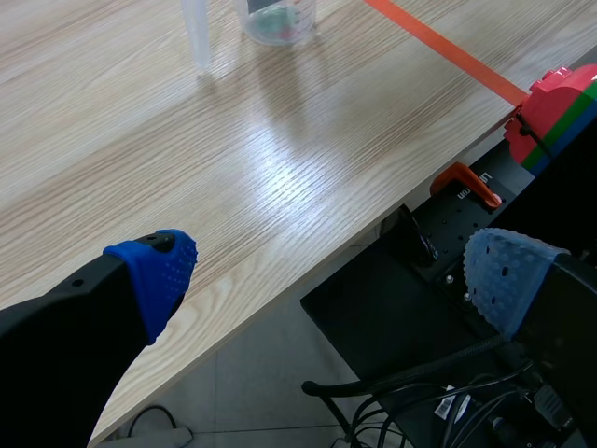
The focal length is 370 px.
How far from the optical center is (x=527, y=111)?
0.30 metres

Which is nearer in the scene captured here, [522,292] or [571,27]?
[522,292]

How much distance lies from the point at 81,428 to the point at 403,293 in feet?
1.47

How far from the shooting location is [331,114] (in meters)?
0.32

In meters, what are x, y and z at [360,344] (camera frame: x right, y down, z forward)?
(0.077, 0.147, 0.473)

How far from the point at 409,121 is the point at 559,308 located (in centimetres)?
26.3

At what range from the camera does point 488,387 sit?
16.48 inches

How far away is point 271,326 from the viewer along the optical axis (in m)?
0.97

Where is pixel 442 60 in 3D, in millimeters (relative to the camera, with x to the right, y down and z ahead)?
(133, -161, 341)

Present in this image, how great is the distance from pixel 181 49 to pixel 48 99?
0.444 ft

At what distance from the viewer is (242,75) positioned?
0.35m

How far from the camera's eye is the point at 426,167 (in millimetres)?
294

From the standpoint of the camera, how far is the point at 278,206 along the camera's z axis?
0.941 ft

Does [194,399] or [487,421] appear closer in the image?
[487,421]

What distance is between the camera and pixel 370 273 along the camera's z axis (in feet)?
1.63

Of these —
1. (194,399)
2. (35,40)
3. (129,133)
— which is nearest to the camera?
(129,133)

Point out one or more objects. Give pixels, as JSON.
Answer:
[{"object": "clear cup", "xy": [277, 20]}]
